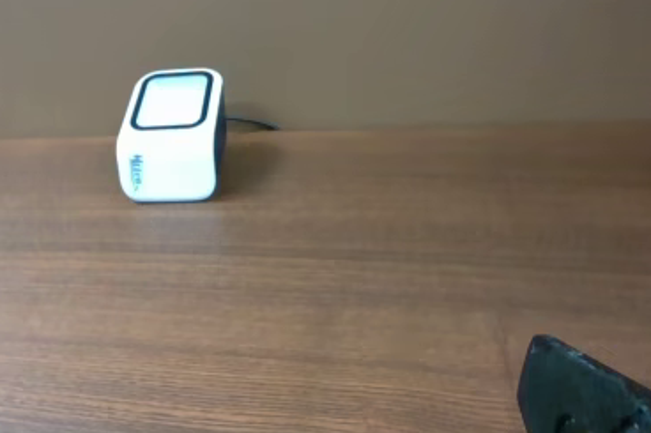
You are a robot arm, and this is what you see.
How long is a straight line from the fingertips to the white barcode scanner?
approx. 426 mm

